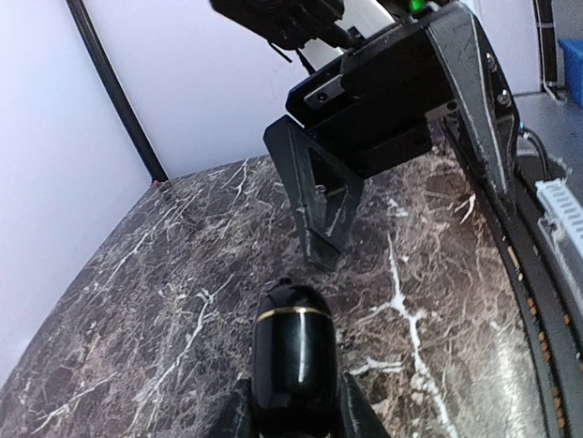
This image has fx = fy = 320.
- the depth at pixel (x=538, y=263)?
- 25.1 centimetres
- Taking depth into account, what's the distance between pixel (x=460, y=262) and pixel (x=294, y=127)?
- 23.5 centimetres
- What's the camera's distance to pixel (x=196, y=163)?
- 83.4 centimetres
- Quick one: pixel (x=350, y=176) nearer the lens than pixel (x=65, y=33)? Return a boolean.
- true
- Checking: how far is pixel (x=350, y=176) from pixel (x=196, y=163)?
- 72.6 centimetres
